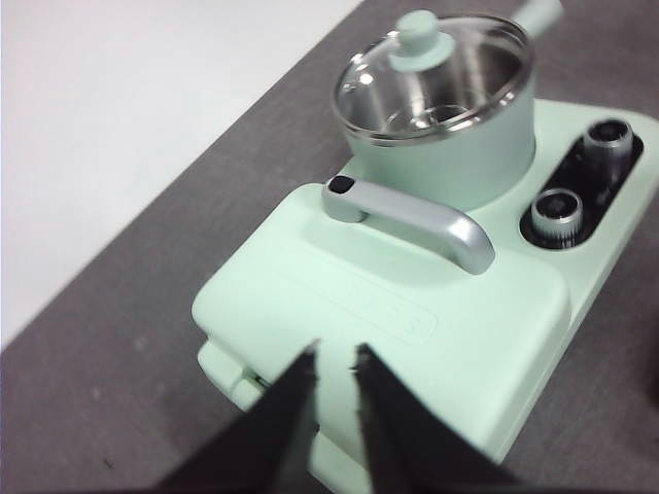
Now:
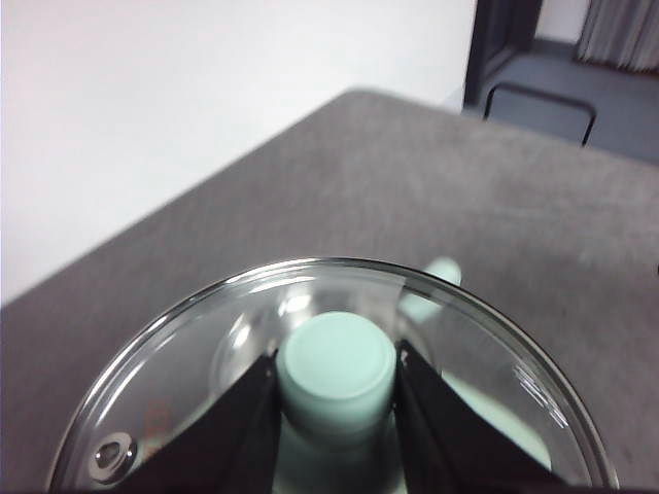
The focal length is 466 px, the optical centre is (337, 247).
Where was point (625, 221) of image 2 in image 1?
out of view
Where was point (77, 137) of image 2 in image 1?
[208, 15]
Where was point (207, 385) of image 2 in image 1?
out of view
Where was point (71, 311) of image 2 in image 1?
[236, 157]
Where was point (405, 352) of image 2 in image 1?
on the gripper
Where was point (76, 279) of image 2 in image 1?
[235, 138]
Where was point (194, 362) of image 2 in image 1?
out of view
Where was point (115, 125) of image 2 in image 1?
[233, 0]
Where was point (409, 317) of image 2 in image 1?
out of view
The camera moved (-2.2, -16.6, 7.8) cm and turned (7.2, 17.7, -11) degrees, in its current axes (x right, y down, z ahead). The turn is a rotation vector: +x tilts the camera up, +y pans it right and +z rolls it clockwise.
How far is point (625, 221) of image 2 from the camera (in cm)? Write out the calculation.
Same point in image 1: out of view, so can't triangulate
Estimated depth ≈ 64.1 cm
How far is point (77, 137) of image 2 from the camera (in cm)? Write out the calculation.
Same point in image 1: (208, 15)
Lens distortion: small
Without the rotation = (208, 15) rotated by (-7.2, -17.7, 11) degrees = (95, 25)
Disparity in y = 25 - 137 = -112 px
Pixels from centre = 25 - 247 = -222 px
Depth = (focal length * move down - pixels from centre * move ahead) / disparity = (466 * (-16.6) - (-222) * 7.8) / (-112) = (-7735.6 - (-1731.6)) / (-112) = -6004 / (-112) = 53.6 cm
